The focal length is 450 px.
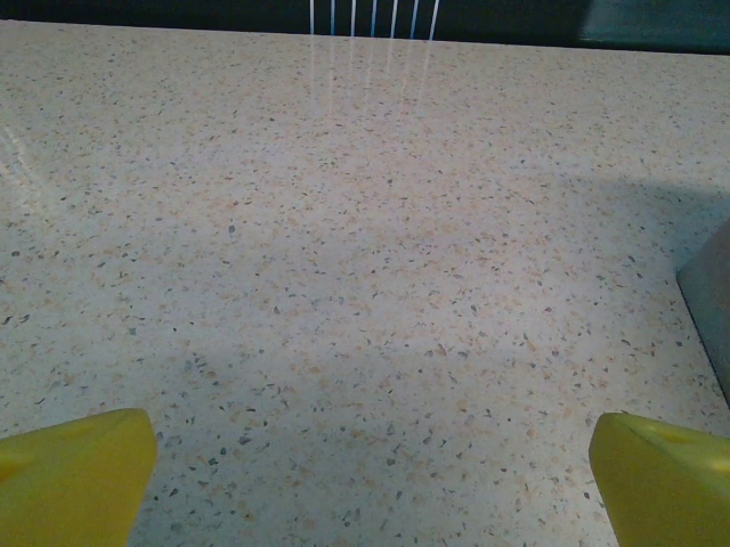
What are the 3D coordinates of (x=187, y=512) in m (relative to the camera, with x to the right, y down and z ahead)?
(-0.058, 0.078, 0.144)

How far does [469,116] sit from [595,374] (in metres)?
0.204

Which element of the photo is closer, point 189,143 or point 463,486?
point 463,486

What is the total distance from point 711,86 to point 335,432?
1.448ft

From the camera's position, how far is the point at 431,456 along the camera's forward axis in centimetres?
16.1

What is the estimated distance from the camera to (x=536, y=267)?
226mm

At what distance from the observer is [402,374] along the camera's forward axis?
0.595 ft

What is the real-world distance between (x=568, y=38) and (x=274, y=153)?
1.086 ft

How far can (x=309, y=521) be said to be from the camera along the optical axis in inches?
5.68

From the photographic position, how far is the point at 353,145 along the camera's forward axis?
284 millimetres

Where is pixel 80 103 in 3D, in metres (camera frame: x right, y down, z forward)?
(-0.191, -0.114, 0.295)

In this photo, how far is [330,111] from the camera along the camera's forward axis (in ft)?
1.015

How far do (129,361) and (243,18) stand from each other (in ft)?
1.121

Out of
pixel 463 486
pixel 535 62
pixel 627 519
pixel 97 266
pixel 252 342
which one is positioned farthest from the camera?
pixel 535 62

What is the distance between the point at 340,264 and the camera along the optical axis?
217 mm

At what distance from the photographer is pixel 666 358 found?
0.195m

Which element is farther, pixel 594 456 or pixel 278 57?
pixel 278 57

